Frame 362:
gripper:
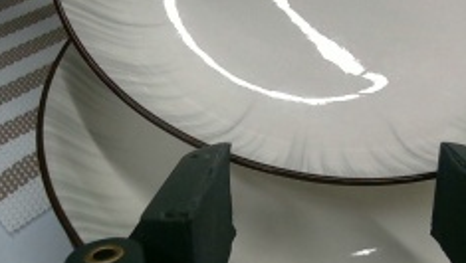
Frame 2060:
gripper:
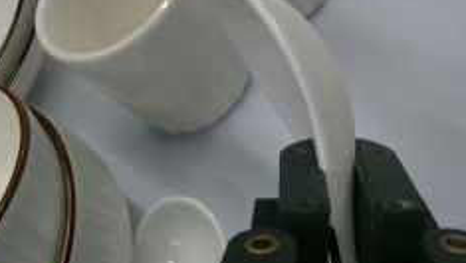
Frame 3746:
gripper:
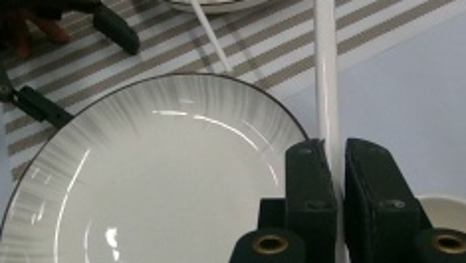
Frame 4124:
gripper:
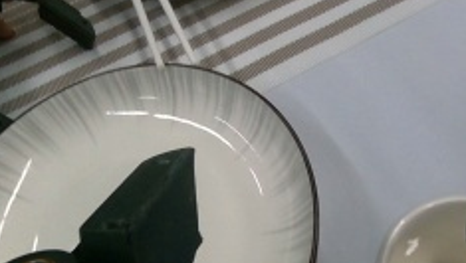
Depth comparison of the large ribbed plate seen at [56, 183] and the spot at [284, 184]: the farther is the large ribbed plate seen at [56, 183].
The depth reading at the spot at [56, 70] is 0.320 meters.
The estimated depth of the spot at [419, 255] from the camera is 0.170 meters.
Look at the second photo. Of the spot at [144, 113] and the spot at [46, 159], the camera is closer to the spot at [46, 159].
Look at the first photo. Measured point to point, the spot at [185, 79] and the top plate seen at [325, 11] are 0.070 meters apart.
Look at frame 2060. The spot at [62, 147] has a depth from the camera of 0.144 meters.
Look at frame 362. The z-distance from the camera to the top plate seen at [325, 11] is 0.187 meters.
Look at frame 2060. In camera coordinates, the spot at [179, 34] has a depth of 0.156 meters.
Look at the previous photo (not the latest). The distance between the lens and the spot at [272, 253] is 0.068 meters.
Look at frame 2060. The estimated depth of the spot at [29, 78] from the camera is 0.236 meters.
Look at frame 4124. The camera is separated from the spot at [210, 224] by 0.218 meters.
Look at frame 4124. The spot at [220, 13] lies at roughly 0.315 meters from the camera.
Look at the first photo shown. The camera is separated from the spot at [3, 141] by 0.173 meters.
